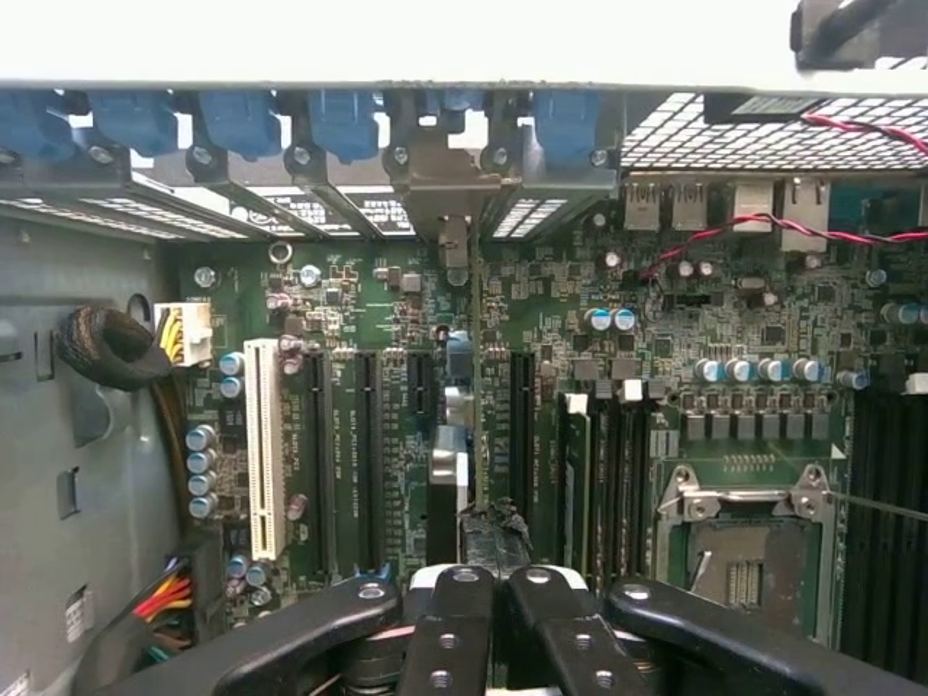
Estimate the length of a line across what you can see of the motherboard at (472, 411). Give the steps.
Physical size: about 27.4 cm
Edge pixels: (188, 403), (852, 424)
Size in pixels = sqrt((852 - 188)^2 + (424 - 403)^2) = 664 px
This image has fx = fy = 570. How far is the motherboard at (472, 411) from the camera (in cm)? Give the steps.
Depth = focal length * physical size / size in pixels = 570 * 27.4 / 664 = 23.5 cm
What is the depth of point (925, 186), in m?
0.201
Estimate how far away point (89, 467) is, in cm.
18.2
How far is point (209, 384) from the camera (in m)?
0.228
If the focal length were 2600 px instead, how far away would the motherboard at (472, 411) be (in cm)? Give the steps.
Depth = focal length * physical size / size in pixels = 2600 * 27.4 / 664 = 107.3 cm
